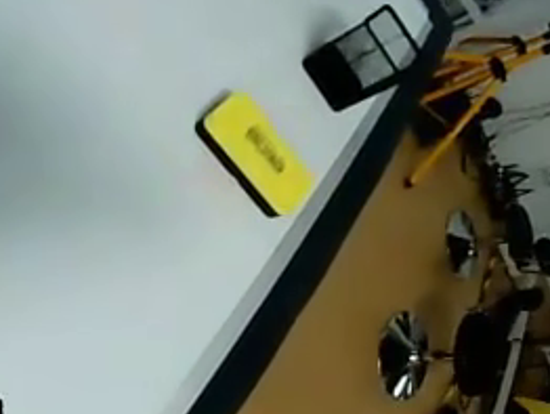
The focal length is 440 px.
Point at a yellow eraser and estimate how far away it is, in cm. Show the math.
Pixel: (236, 131)
Edges: (217, 106), (299, 205)
Apparent size = √((299 − 217)² + (205 − 106)²) = 129 px
Real size ≈ 11.1 cm
Distance = focal length × real size / apparent size = 440 × 11.1 / 129 = 37.9 cm
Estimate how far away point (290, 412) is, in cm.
132.9
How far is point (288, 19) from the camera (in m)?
0.471
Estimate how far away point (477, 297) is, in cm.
223.4
